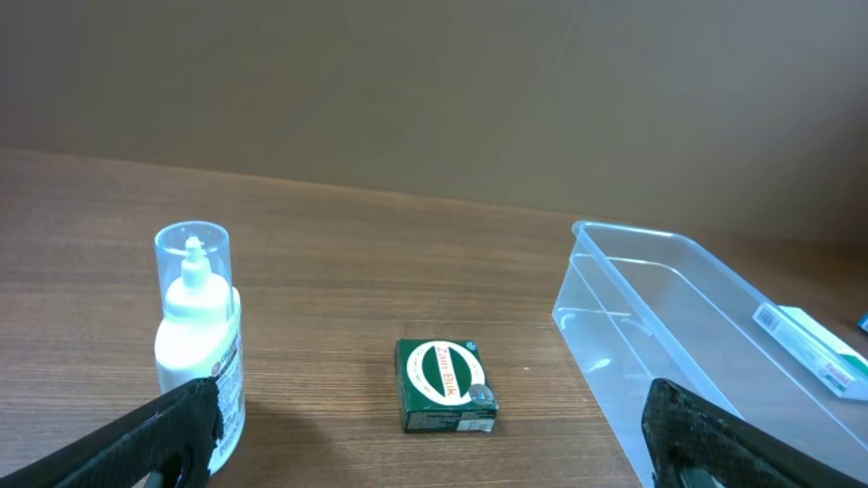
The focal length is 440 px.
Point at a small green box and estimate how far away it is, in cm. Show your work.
Pixel: (438, 363)
Edges: (446, 340), (446, 431)
Size in the image = 431 - 340 = 91 px
Real size ~ 6.4 cm
Distance from the camera = focal length * real size / size in the image = 440 * 6.4 / 91 = 30.9 cm
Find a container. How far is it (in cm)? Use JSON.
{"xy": [653, 271], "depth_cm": 42.9}
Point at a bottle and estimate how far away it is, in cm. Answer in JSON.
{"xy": [197, 344], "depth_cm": 19.5}
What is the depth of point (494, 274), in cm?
48.5
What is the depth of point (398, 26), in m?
0.519
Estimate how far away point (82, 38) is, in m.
0.476
